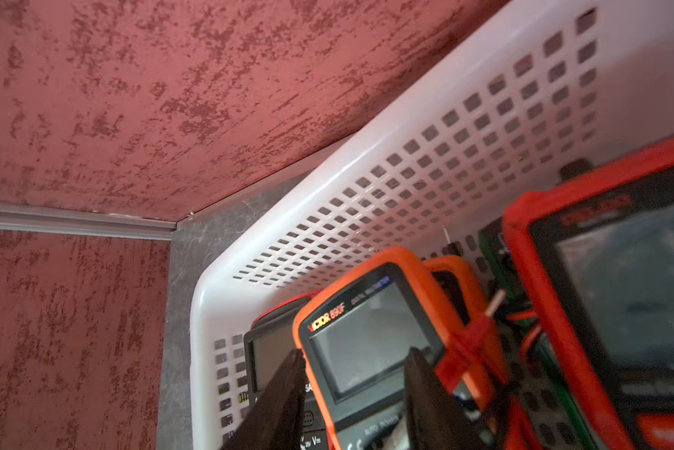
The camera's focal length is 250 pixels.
If the robot picked up the large red multimeter at (610, 241), it would carry it to the orange multimeter at (386, 310) by moving it to the left in the frame.
The white basket at (465, 144) is placed, relative to the large red multimeter at (610, 241), to the left in this shot.
In image terms, the vertical direction the white basket at (465, 144) must move to reach the large red multimeter at (610, 241) is down.
With the large red multimeter at (610, 241) as reference, camera depth of the white basket at (465, 144): farther.
Considering only the image's vertical axis, the way the orange multimeter at (386, 310) lies from the white basket at (465, 144) is down.
toward the large red multimeter at (610, 241), the camera-relative depth direction for the orange multimeter at (386, 310): closer
